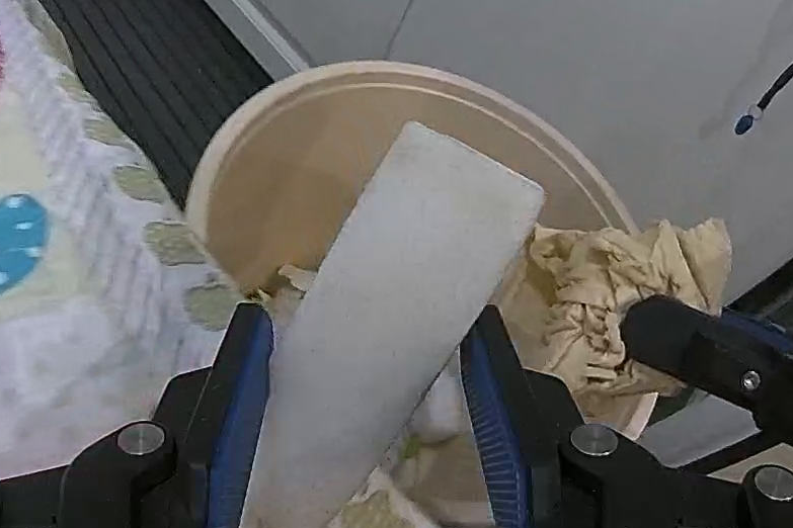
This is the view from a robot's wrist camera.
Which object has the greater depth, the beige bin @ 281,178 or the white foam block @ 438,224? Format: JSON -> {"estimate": "beige bin"}
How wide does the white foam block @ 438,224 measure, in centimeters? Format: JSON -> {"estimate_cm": 2.8}
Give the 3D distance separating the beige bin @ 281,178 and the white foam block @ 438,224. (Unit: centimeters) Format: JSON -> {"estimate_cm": 28.2}
